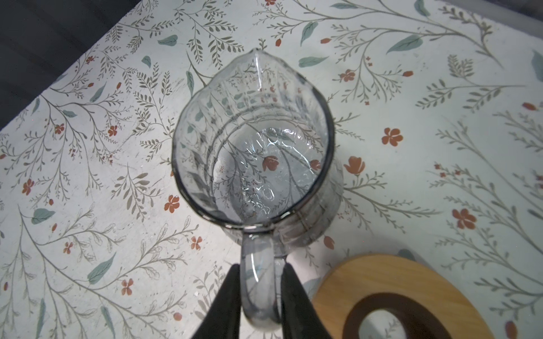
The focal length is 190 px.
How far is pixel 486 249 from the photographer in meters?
0.13

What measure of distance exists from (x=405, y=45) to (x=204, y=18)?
24.2cm

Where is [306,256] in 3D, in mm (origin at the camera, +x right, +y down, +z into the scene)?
(36, 70, 155)

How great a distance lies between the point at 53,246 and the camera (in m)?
0.21

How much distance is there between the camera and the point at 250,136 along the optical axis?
0.19m

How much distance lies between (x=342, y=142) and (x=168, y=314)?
207 mm

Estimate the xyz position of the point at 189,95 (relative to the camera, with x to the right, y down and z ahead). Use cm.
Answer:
(-8.6, -7.8, 22.6)

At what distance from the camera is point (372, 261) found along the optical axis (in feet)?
0.41

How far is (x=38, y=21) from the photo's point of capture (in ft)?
0.88

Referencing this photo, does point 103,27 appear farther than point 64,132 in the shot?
Yes

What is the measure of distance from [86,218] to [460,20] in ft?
1.39

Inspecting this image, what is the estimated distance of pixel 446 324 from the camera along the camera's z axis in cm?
11.0

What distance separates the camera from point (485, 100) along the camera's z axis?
158mm

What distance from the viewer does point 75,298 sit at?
18.4 cm

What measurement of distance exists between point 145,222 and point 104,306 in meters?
0.08

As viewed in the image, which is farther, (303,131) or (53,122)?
(53,122)

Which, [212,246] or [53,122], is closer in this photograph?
[212,246]
